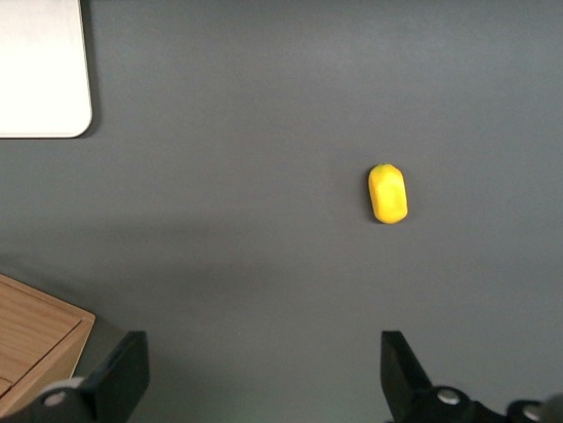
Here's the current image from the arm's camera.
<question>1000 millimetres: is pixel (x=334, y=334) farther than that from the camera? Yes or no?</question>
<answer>No</answer>
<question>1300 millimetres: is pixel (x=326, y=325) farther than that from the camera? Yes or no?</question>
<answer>No</answer>
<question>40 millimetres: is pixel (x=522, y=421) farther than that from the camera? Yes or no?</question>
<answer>Yes</answer>
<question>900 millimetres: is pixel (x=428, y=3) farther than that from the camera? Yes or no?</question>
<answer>No</answer>
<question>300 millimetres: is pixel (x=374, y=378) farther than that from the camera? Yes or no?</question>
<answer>Yes</answer>
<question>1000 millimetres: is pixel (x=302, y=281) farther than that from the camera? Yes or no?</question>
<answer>No</answer>
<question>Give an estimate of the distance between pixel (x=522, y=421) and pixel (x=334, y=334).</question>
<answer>Estimated: 549 millimetres.</answer>
